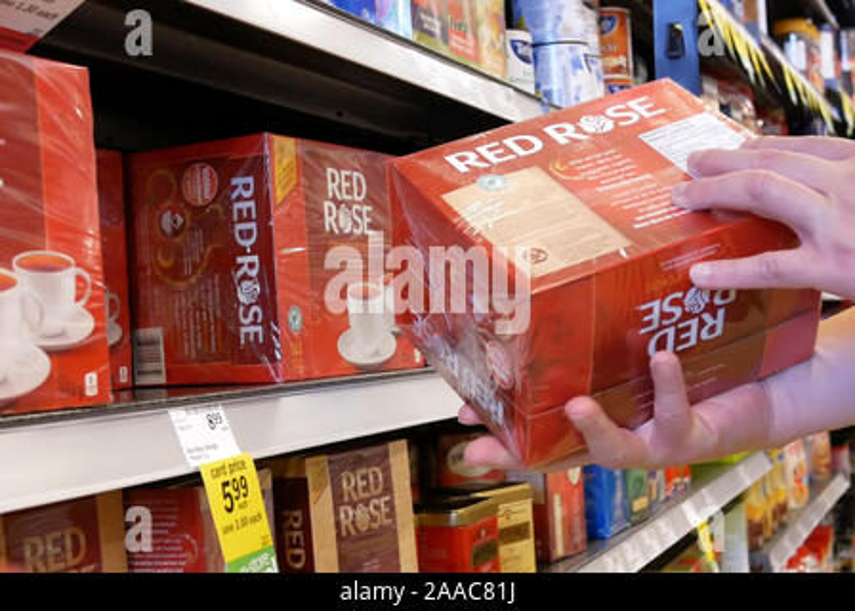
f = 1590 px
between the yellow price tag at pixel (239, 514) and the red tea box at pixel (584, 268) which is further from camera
the yellow price tag

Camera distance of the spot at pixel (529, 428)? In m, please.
0.868 m

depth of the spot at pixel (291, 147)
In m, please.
1.139 m

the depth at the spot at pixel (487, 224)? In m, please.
0.853 m

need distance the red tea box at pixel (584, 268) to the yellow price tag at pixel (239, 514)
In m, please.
0.285 m

